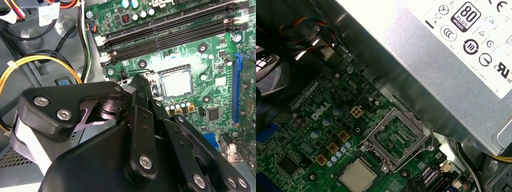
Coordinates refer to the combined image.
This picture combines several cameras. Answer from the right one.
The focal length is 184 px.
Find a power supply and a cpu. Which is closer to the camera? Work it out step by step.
Power supply: at (451, 61), depth ~ 7.8 cm
Cpu: at (357, 177), depth ~ 20.8 cm
Comparison: 7.8 < 20.8
Closer: power supply
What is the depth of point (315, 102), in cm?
21.2
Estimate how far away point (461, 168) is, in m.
0.223
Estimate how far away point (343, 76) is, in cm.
21.4
